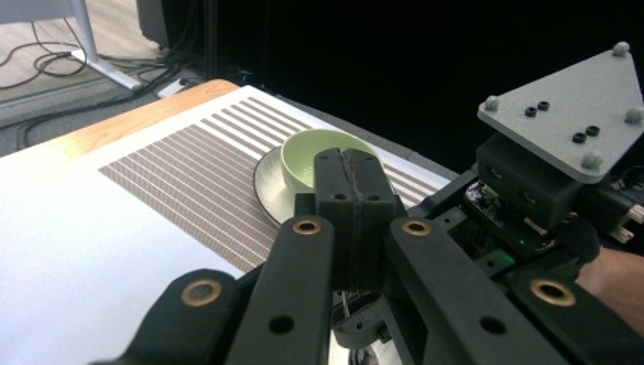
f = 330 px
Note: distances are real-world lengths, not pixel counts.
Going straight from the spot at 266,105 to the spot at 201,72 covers 1.597 metres.
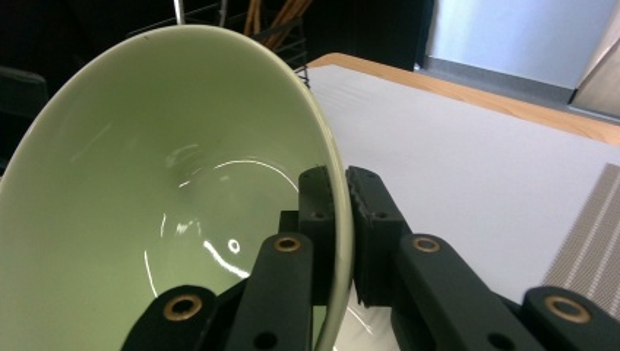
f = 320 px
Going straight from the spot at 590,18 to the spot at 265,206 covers 1.738 metres.
